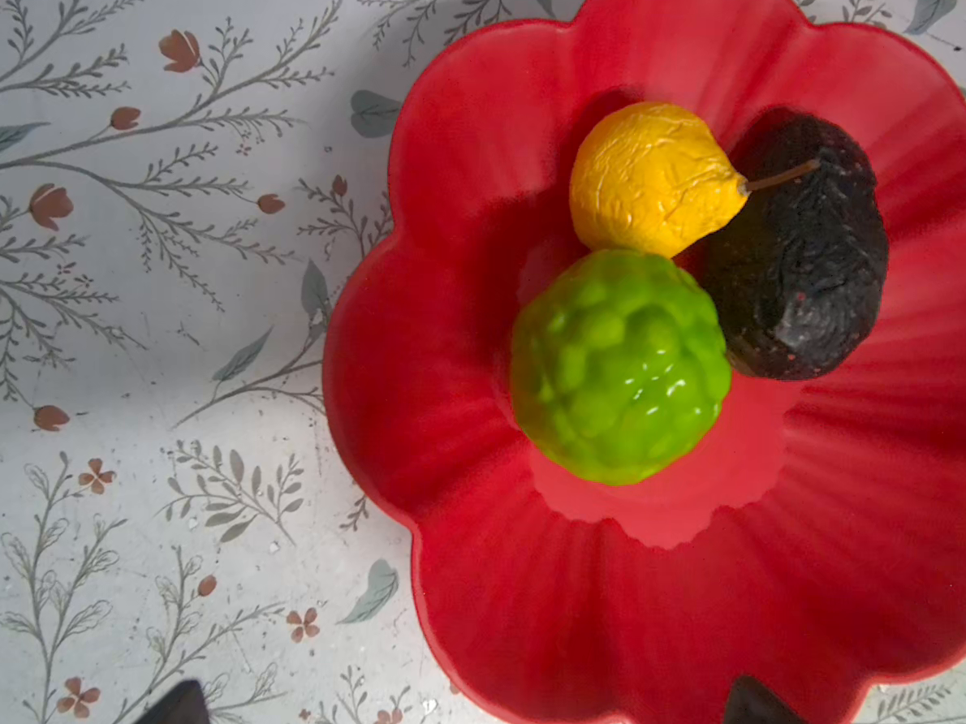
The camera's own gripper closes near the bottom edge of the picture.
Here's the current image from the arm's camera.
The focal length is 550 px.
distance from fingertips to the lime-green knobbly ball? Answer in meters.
0.097

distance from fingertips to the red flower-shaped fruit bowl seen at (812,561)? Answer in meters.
0.186

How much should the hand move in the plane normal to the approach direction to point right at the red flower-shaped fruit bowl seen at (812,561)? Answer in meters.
right 0.140 / down 0.064

